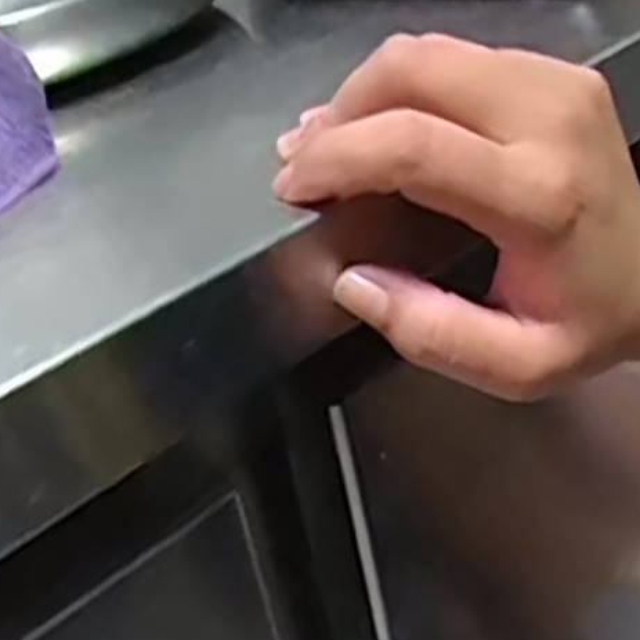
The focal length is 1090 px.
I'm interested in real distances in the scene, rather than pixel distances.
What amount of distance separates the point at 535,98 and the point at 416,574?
1.584 feet

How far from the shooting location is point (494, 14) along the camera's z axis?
42.5 centimetres

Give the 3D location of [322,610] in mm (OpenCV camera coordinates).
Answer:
(2, 110, 426)

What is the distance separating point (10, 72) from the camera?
1.247 ft

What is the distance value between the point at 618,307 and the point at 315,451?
11.7 cm

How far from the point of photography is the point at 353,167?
0.940ft

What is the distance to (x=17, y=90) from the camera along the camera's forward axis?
1.230ft

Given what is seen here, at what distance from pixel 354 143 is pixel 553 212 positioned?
5.8 cm

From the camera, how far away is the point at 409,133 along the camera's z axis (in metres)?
0.281

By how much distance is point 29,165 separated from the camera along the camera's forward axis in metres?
0.353

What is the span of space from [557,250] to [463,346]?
0.037m

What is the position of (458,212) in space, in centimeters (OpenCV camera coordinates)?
(3.7, -2.9, 29.0)

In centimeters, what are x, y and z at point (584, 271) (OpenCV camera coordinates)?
(7.5, -1.4, 30.5)

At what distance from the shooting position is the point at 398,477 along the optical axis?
2.374ft

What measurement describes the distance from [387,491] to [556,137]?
1.489 ft

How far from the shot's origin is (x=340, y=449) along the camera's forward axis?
363 millimetres

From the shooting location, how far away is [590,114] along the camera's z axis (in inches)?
12.36

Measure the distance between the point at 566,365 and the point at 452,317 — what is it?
39mm
